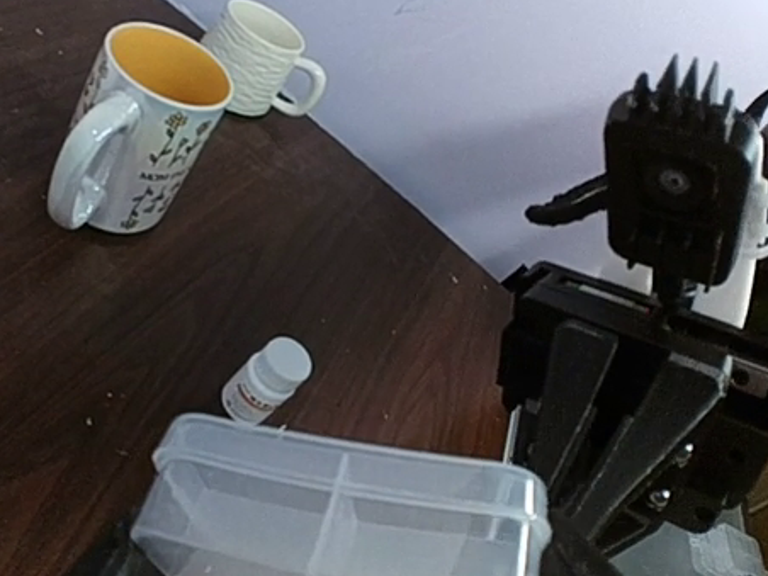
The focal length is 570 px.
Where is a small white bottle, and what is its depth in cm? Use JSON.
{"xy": [276, 369], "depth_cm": 30.9}
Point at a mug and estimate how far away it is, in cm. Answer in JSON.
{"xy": [158, 131], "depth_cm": 31.2}
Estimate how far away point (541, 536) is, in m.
0.071
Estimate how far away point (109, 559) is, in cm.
7.3
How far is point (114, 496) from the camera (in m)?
0.262
